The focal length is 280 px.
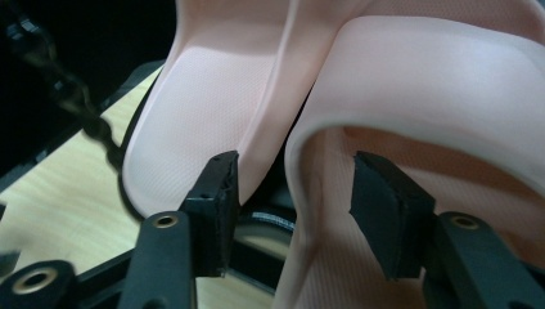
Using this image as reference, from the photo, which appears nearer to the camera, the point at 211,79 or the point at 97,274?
the point at 97,274

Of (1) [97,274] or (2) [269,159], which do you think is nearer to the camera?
(1) [97,274]

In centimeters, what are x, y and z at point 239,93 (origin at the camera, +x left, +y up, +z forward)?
(1.9, 3.7, 16.9)

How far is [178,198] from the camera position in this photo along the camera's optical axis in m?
0.147

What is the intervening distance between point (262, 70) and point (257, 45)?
0.019 metres

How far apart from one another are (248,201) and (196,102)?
0.067 m

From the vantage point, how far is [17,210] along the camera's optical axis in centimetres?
33.5

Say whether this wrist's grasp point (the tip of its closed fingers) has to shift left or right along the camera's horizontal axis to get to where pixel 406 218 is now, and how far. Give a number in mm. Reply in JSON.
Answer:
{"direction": "right", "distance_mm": 26}

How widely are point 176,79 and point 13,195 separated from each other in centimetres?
33.5

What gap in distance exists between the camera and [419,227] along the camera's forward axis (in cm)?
7.3

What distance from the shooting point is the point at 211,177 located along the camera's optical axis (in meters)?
0.087

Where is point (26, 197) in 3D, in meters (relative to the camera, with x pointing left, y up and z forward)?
(0.307, -0.054, 0.347)

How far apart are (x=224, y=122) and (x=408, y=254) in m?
0.117

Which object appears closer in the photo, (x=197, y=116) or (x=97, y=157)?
(x=197, y=116)

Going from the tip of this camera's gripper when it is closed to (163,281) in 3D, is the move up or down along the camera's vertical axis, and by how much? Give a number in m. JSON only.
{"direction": "down", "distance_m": 0.018}

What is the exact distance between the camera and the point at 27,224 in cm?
31.7

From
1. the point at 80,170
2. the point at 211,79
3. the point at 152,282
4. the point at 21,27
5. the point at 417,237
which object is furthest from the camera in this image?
the point at 80,170

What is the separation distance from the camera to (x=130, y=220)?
302 mm

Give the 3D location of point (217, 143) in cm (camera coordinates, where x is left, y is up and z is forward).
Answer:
(3.1, 0.6, 15.8)

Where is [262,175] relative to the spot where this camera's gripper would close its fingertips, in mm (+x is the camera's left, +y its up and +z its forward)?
(14, -6, 47)

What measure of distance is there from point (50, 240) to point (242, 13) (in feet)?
1.015

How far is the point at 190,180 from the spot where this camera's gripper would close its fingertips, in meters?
0.065

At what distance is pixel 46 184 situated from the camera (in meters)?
0.357

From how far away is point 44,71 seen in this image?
138mm

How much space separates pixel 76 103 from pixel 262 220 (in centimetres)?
12.4

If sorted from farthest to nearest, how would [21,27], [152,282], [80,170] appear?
[80,170]
[21,27]
[152,282]

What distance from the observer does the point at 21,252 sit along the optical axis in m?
0.293
